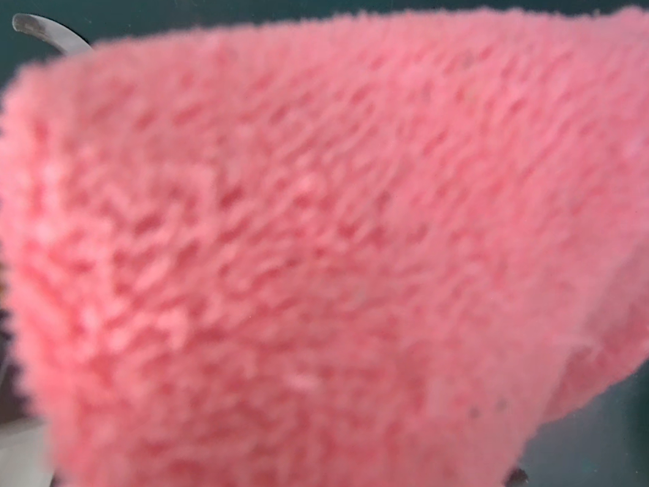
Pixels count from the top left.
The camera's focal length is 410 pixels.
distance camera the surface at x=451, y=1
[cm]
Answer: 20.0 cm
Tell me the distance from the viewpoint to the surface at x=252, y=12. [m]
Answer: 0.227 m
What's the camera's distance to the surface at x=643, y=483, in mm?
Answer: 217 mm
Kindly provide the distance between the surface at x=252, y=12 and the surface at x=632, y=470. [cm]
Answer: 30.9 cm
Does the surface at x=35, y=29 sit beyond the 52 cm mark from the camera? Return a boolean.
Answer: false
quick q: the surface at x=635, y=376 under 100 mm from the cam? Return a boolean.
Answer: false
